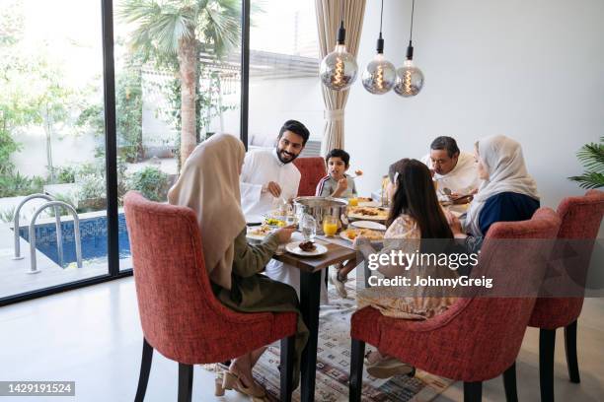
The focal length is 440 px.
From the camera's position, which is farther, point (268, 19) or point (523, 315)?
point (268, 19)

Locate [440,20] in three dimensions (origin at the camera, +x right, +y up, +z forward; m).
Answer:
(1.30, 1.70, 4.15)

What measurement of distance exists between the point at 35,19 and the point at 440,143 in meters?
2.82

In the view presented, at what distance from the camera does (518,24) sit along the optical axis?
371 centimetres

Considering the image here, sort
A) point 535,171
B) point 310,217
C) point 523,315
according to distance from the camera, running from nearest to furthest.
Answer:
point 523,315 < point 310,217 < point 535,171

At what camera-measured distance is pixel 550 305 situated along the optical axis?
6.24 feet

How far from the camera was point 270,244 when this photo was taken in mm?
1758

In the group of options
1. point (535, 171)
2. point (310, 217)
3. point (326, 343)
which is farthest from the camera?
point (535, 171)

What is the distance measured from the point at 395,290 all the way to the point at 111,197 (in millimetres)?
2362

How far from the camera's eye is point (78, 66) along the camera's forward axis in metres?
3.04

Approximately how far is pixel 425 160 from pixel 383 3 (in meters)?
1.91

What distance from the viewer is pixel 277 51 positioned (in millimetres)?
4391

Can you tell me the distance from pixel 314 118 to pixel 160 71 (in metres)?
1.99

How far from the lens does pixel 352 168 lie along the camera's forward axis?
5.02m

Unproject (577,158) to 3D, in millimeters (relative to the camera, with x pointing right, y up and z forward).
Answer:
(2187, 340, 3496)

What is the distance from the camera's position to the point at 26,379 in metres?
2.11

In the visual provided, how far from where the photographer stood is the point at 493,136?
228 cm

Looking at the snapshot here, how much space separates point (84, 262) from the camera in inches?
131

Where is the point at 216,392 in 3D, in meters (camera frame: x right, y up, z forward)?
(-0.39, -0.88, 2.03)

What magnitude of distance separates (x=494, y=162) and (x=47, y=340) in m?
2.60

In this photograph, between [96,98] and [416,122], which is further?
[416,122]

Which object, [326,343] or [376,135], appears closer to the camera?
[326,343]

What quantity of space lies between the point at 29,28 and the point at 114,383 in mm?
2265
